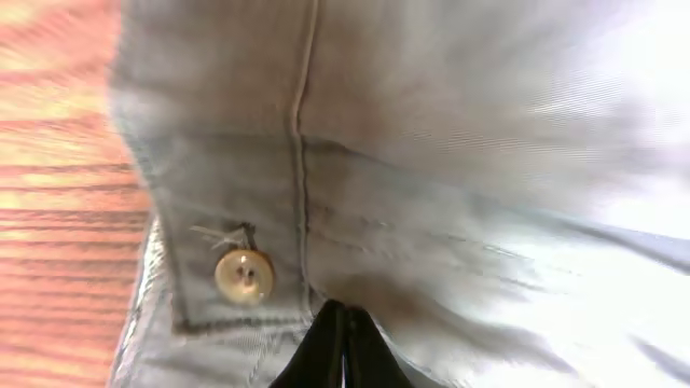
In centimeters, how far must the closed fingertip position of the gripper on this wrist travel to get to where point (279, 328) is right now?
2.2

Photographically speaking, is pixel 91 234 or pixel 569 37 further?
pixel 91 234

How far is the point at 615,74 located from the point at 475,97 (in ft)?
0.11

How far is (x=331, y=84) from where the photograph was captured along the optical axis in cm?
8.3

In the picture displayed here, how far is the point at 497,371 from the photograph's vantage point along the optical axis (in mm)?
110

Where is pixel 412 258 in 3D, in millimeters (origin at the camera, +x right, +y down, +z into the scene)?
(18, 18, 97)

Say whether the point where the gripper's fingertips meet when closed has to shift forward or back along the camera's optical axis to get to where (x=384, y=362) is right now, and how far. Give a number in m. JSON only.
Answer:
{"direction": "back", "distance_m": 0.033}

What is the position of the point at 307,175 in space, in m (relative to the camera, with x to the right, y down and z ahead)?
(-0.010, -0.005, 0.090)

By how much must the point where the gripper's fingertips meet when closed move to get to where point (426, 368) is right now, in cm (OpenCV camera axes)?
(2.6, 2.0, 1.4)

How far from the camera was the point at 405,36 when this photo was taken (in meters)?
0.08

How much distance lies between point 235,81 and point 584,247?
0.10 meters

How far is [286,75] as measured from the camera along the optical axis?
8.3 centimetres

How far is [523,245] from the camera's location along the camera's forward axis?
0.311 feet

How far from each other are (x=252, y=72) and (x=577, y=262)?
100mm

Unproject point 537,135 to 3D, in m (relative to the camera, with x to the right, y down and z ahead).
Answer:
(0.047, -0.015, 0.086)

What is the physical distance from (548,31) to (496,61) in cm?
1.3

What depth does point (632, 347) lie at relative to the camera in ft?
0.36

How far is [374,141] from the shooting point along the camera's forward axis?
8.7cm

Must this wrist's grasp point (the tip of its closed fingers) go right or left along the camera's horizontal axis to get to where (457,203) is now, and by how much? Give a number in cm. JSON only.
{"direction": "right", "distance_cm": 3.0}

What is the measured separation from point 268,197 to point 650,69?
97 millimetres

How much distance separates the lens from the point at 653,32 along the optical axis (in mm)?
80

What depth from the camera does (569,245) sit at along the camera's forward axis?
0.311 ft
